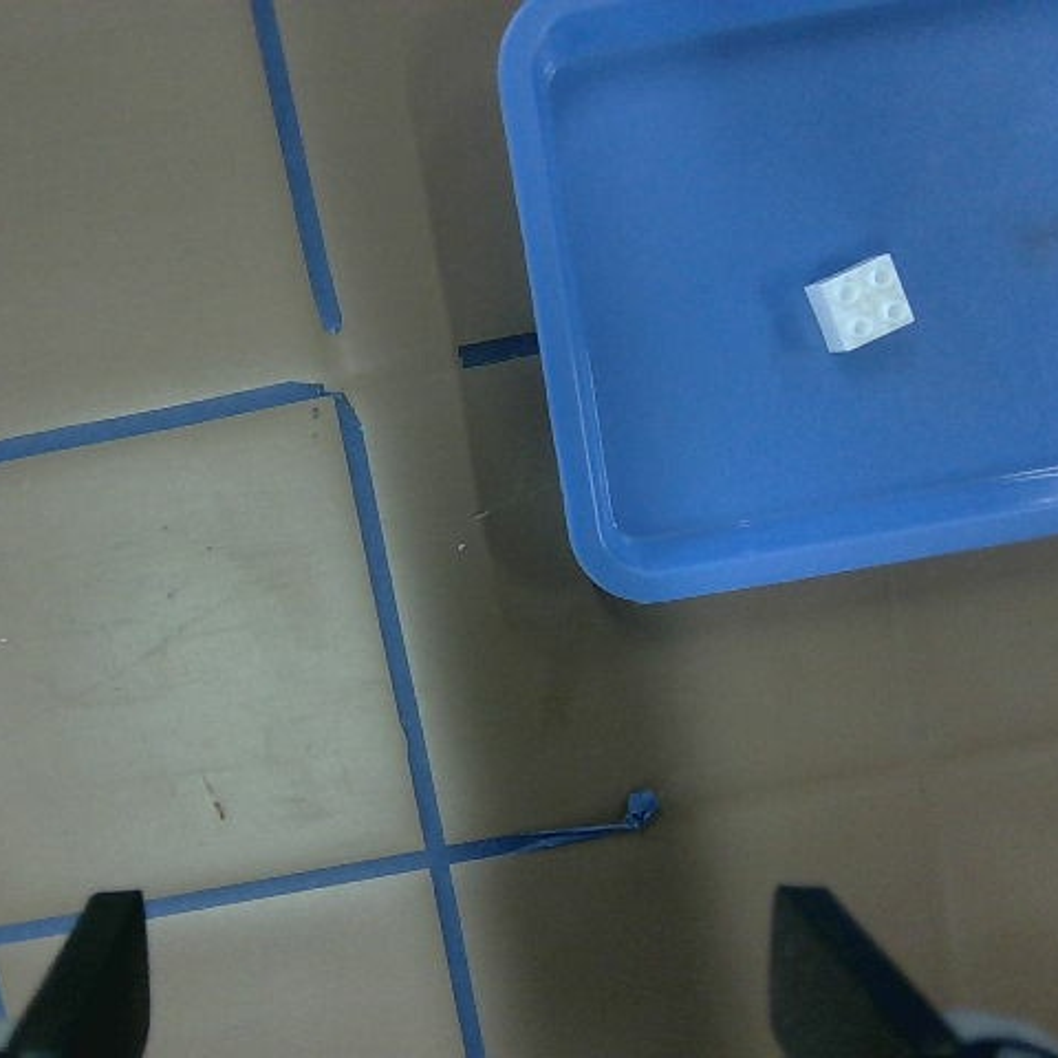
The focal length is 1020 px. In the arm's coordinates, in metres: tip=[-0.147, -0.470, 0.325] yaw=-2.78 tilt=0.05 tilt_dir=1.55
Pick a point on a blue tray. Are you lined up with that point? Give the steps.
Blue tray: at (719, 153)
Spot straight below the gripper: (425, 546)
Gap right in the image ≈ 0.133 m
Gap up in the image ≈ 0.177 m
Image right, in the arm's axes = (cos(yaw), sin(yaw)) = (cos(-2.78), sin(-2.78)) = (-0.935, -0.354)
Image up, in the arm's axes = (-sin(yaw), cos(yaw)) = (0.354, -0.935)
Move = gap right × image right + gap up × image up = 0.133 × (-0.935, -0.354) + 0.177 × (0.354, -0.935) = (-0.062, -0.213) m
New position = tip + move = (-0.147, -0.470) + (-0.062, -0.213) = (-0.209, -0.683) m
Length of the move = √((-0.062)² + (-0.213)²) = 0.222 m
Lined up (within 0.02 m)? 0.222 ≥ 0.02, so no
